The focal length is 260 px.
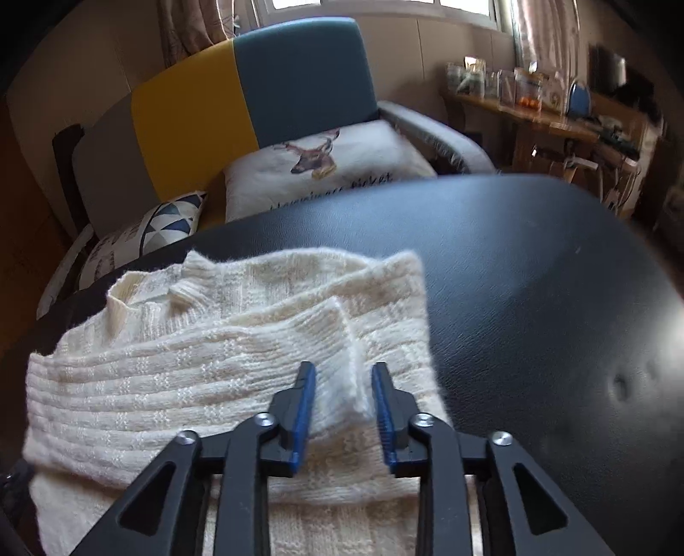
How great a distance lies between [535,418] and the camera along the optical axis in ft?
0.358

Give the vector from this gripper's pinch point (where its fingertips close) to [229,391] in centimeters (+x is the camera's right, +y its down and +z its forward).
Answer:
(-6.5, 1.7, 0.7)

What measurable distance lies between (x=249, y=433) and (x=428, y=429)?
0.055m

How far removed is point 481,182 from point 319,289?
0.836ft

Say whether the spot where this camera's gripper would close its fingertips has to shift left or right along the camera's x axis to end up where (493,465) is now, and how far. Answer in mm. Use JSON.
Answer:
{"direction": "right", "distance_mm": 42}

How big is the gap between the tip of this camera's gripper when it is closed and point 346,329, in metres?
0.024

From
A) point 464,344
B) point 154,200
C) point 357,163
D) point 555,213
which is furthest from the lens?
point 154,200

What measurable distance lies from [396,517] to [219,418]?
107 millimetres

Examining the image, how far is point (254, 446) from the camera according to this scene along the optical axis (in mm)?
63

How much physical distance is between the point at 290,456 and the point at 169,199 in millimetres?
904

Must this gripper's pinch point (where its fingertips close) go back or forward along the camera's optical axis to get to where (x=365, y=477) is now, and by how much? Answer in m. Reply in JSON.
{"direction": "back", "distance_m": 0.031}

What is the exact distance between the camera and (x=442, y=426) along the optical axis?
72 millimetres

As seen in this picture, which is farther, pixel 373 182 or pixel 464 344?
pixel 373 182

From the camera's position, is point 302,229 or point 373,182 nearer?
point 302,229

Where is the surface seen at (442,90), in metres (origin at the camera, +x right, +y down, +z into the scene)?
(0.430, -0.881, 0.779)

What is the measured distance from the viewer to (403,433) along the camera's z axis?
0.070m

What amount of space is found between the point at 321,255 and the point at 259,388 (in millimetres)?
103

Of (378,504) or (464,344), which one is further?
(464,344)

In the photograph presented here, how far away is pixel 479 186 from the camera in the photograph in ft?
0.861

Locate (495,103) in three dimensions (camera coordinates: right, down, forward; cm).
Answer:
(52.3, -66.1, 58.3)

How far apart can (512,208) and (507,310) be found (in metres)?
0.147

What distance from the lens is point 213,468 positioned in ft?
0.201

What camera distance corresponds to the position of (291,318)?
162 millimetres

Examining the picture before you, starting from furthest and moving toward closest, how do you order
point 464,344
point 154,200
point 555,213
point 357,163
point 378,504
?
point 154,200, point 357,163, point 555,213, point 464,344, point 378,504

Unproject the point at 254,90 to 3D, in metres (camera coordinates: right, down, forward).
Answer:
(-0.243, -0.589, 0.536)

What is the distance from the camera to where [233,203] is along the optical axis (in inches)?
21.54

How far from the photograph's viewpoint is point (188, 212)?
617 mm
